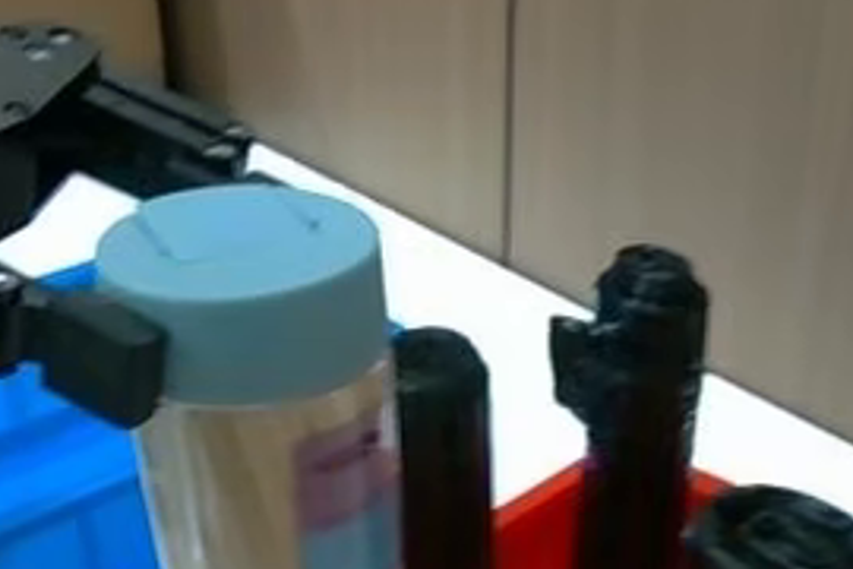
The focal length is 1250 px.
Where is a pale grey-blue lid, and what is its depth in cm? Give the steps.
Pixel: (260, 279)
Opposite edges: (112, 295), (383, 295)
Size in pixels = 383 - 112 = 271 px
True size ≈ 4.4 cm
Distance from the camera = focal length * true size / size in pixels = 1250 * 4.4 / 271 = 20.3 cm
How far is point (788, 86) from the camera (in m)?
0.592
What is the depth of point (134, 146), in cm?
25.3
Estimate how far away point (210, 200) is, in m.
0.227
